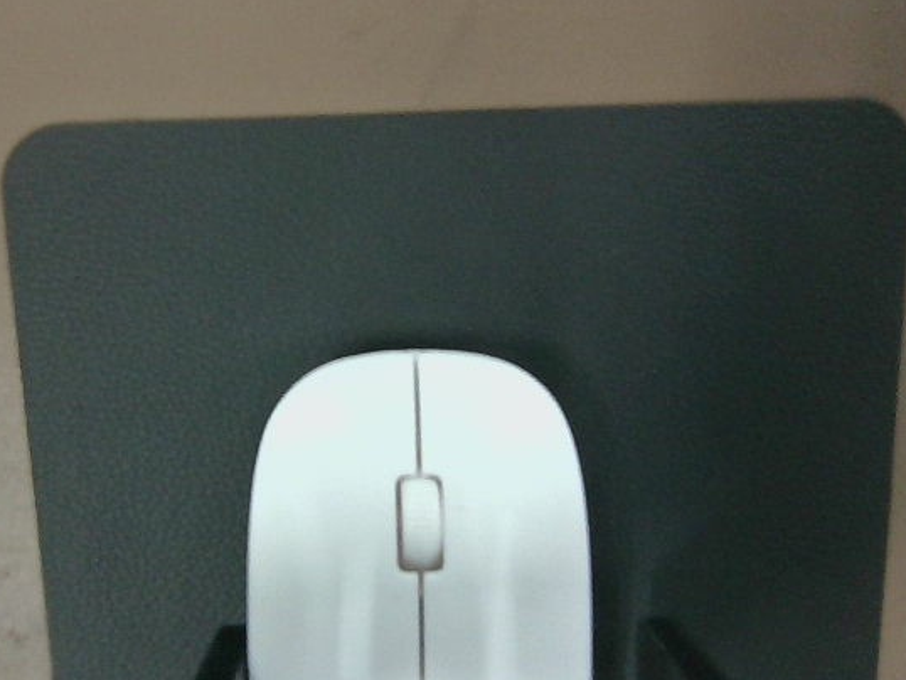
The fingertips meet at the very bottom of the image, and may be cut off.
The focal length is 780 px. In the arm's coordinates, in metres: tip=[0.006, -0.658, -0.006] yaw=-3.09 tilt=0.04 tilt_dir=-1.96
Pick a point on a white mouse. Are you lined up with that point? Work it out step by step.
White mouse: at (420, 615)
Where the gripper would land: (445, 652)
Offset right in the picture ≈ -0.006 m
Offset up in the picture ≈ 0.019 m
Picture right, in the arm's axes = (cos(yaw), sin(yaw)) = (cos(-3.09), sin(-3.09)) = (-0.999, -0.052)
Picture up, in the arm's axes = (-sin(yaw), cos(yaw)) = (0.052, -0.999)
Move = offset right * picture right + offset up * picture up = -0.006 * (-0.999, -0.052) + 0.019 * (0.052, -0.999) = (0.007, -0.019) m
Target = tip + move = (0.006, -0.658) + (0.007, -0.019) = (0.013, -0.677) m
Length of the move = sqrt(0.007^2 + (-0.019)^2) = 0.02025 m
Lined up (within 0.02 m)? 0.02025 >= 0.02, so no
